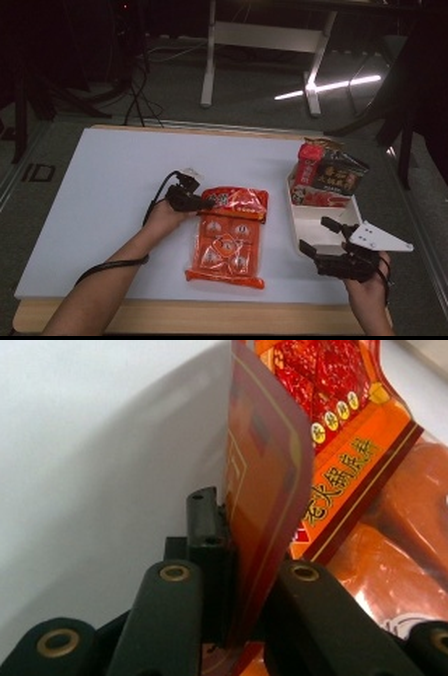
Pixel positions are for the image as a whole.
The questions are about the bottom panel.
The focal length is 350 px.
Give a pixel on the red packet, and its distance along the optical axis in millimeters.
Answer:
(319, 361), 149 millimeters

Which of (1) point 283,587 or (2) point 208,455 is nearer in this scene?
(1) point 283,587

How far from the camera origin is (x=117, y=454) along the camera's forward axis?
12.3 centimetres

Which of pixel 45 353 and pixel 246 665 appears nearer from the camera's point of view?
pixel 246 665

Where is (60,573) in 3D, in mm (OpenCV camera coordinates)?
(-48, 19, 98)

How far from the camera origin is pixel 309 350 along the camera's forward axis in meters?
0.144

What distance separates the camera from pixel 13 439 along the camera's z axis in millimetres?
110

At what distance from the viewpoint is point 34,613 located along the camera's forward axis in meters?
0.091

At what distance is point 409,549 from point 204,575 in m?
0.082

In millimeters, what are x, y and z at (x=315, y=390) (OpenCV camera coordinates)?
(36, -46, 143)

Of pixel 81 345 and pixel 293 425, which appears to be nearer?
pixel 293 425

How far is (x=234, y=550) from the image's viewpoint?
0.082 metres

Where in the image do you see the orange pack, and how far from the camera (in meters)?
(426, 531), 0.132 meters

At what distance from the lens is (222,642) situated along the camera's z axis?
0.275ft

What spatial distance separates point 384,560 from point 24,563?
0.112 meters

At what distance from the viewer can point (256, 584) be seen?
0.074 m

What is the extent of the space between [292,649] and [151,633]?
28 mm

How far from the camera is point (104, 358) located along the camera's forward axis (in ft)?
0.458
